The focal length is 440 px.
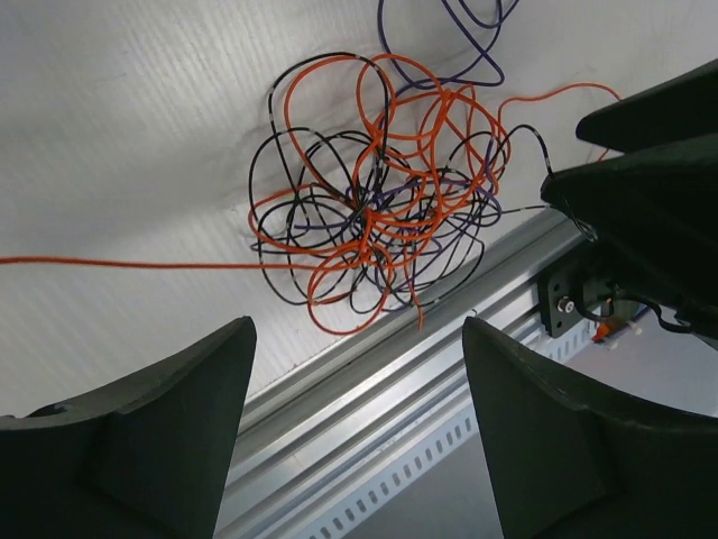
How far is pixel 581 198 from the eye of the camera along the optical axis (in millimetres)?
175

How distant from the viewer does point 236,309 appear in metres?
0.238

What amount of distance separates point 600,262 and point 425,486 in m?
0.245

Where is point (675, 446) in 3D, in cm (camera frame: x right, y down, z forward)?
(3.7, 1.8, 4.7)

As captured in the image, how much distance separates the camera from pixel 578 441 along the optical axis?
0.228 feet

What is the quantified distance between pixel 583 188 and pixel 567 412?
0.420 feet

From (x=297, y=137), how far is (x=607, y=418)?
0.188 metres

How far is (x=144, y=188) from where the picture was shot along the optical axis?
19.5cm

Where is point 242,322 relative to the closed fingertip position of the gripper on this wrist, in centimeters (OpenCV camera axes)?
(-3.1, -0.3, -1.0)

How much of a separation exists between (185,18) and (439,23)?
128 millimetres

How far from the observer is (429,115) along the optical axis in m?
0.246

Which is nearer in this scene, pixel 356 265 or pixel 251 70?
pixel 251 70

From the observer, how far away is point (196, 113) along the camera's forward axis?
7.61 inches

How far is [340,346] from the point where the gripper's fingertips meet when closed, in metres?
0.136

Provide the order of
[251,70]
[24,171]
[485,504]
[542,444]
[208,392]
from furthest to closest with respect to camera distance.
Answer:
[485,504]
[251,70]
[24,171]
[208,392]
[542,444]

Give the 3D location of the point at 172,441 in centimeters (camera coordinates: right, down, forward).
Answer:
(-3.5, 3.2, 8.8)

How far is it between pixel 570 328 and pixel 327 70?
12.34 inches

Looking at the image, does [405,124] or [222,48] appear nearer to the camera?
[222,48]

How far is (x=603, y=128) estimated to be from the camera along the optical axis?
207 millimetres

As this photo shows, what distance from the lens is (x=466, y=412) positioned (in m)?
0.366

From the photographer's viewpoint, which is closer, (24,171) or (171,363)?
(171,363)

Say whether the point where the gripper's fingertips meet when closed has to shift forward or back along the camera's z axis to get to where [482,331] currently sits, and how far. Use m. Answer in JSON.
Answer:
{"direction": "back", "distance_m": 0.021}

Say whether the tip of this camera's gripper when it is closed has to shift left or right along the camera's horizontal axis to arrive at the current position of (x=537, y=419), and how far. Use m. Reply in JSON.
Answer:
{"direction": "right", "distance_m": 0.040}

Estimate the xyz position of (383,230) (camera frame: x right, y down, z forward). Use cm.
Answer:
(2.1, -2.7, 25.0)

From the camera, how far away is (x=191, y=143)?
197 mm

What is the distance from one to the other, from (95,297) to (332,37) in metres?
0.163

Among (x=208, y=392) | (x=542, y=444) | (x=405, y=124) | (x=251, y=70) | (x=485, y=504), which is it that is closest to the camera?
(x=542, y=444)
